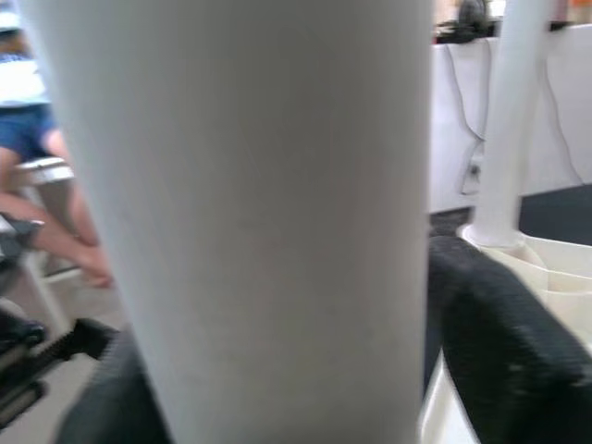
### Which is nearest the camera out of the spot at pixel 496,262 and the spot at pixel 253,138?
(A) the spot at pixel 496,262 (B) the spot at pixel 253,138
B

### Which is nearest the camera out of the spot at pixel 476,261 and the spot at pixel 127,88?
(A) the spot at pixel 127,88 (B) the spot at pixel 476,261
A

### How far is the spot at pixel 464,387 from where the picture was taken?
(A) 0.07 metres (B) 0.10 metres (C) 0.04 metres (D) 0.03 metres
A

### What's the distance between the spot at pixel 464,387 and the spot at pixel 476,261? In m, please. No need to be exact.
0.02 metres

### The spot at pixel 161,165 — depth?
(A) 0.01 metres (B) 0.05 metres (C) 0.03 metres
B

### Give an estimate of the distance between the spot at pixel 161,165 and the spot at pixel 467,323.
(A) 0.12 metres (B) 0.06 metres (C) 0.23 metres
B

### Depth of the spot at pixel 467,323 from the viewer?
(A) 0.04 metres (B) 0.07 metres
B

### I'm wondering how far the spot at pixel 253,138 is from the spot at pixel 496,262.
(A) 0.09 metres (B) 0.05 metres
B

